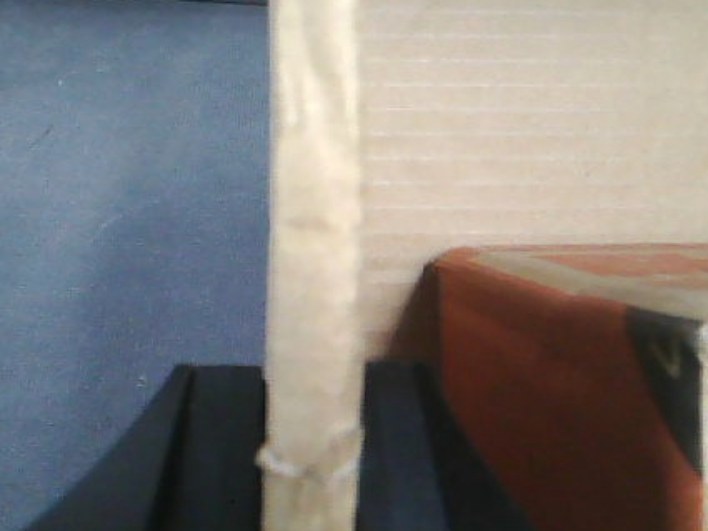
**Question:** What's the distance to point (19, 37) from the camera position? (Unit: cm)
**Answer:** approximately 75.4cm

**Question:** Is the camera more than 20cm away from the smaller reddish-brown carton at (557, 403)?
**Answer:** no

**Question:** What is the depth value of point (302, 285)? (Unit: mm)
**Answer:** approximately 88mm

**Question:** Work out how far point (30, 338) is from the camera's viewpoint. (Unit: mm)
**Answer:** approximately 551mm

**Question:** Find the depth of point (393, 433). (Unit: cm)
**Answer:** approximately 9.2cm

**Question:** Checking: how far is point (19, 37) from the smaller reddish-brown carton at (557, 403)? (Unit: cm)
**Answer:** approximately 74.4cm

